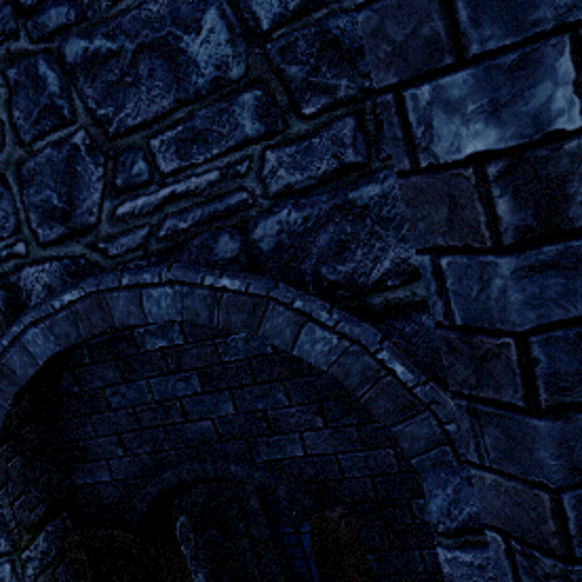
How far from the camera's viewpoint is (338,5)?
314 centimetres

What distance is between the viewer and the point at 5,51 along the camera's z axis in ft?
11.4

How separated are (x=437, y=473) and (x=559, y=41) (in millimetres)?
2598

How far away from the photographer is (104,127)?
137 inches

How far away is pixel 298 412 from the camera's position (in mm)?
4455

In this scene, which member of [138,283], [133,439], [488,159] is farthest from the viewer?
[133,439]

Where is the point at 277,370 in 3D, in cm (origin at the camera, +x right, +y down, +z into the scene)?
(-12, 52, 440)

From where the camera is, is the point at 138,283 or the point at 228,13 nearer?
the point at 228,13

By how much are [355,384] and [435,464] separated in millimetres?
584

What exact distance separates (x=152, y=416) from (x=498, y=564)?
10.6 ft

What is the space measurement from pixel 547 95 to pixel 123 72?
8.20 feet

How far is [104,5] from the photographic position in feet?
10.9

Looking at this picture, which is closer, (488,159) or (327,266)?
(488,159)

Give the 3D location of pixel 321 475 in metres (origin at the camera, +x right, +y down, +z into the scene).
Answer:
(0.17, 1.24, 4.54)

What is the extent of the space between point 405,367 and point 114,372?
2.18 m

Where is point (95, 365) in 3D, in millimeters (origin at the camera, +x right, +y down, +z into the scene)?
(-1417, 544, 4667)

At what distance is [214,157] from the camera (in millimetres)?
3418

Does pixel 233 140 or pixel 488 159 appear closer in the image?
pixel 488 159

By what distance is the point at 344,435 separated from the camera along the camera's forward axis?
4435 millimetres

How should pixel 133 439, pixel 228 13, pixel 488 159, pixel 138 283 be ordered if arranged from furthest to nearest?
pixel 133 439 > pixel 138 283 > pixel 228 13 > pixel 488 159

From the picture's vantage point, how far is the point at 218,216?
11.5ft

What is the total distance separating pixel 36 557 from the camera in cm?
456

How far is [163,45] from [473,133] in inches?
90.4
